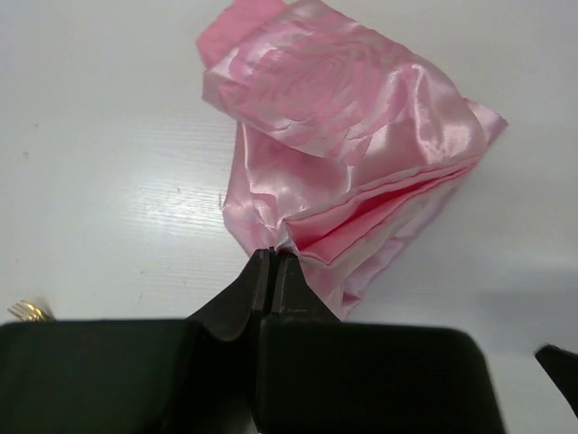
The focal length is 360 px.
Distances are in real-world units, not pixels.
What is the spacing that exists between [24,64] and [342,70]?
0.335 m

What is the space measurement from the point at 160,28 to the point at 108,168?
0.509 feet

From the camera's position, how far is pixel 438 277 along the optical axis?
0.363m

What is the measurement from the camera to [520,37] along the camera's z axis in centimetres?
34.3

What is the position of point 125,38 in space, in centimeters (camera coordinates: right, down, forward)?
(-17.0, -19.0, 36.7)

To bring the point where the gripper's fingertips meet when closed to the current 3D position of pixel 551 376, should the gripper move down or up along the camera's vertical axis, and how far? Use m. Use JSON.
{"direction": "down", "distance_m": 0.083}

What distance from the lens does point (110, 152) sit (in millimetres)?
373

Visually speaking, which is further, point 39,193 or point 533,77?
point 39,193

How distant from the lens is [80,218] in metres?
0.378

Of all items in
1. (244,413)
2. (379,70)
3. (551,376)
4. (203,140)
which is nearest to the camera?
(244,413)

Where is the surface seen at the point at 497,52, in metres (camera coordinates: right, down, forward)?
(0.203, -0.163, 0.342)

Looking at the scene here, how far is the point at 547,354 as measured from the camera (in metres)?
0.225

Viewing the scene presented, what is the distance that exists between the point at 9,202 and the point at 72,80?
0.149 meters

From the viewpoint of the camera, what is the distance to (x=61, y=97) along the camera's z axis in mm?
373

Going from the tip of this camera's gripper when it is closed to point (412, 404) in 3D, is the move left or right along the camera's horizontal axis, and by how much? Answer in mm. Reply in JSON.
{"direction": "right", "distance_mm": 16}

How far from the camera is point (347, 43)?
1.137 ft

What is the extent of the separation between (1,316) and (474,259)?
0.511m

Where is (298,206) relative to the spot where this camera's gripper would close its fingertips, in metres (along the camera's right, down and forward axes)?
(0.015, -0.030, 0.203)

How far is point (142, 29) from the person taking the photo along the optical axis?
36.5 cm

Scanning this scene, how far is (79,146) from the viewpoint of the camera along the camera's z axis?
0.374 m

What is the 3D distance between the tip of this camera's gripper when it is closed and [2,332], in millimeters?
118

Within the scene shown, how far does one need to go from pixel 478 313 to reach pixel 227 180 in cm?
29.3

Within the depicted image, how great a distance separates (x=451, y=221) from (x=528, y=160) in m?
0.097

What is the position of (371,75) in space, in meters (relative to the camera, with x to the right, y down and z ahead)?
(0.080, -0.139, 0.340)

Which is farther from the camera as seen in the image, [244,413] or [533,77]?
[533,77]

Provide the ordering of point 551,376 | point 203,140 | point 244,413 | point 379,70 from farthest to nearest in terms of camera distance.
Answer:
point 203,140, point 379,70, point 551,376, point 244,413
